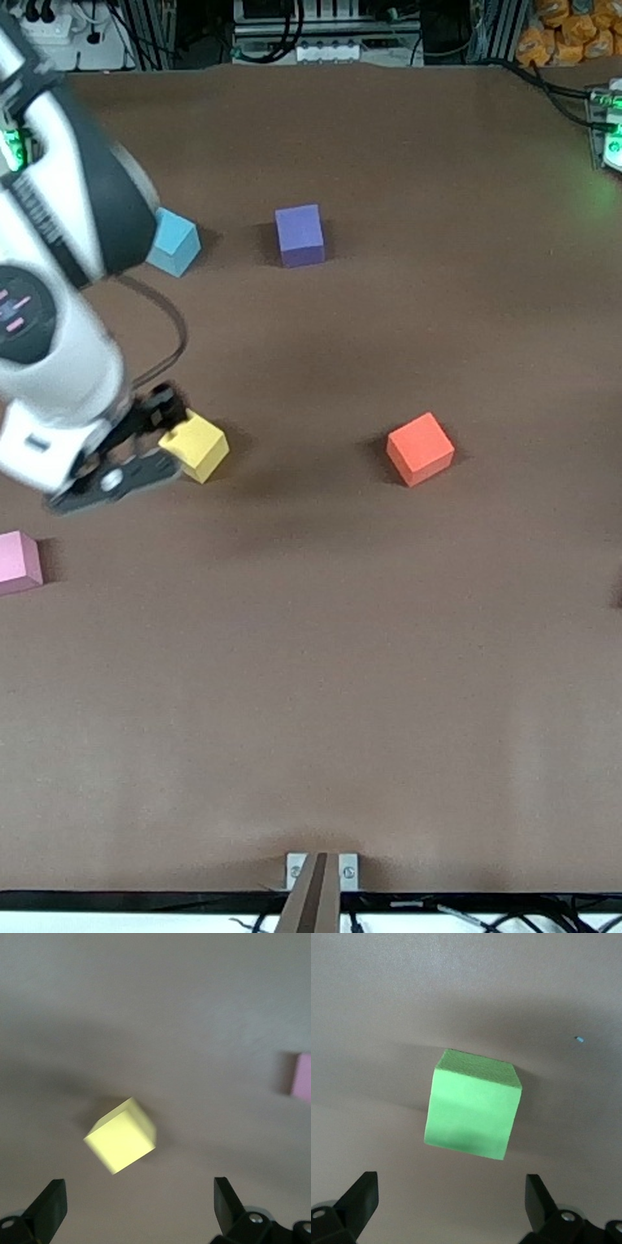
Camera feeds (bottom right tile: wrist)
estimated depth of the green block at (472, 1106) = 7 in
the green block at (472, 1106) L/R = Right
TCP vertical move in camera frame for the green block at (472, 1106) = Up
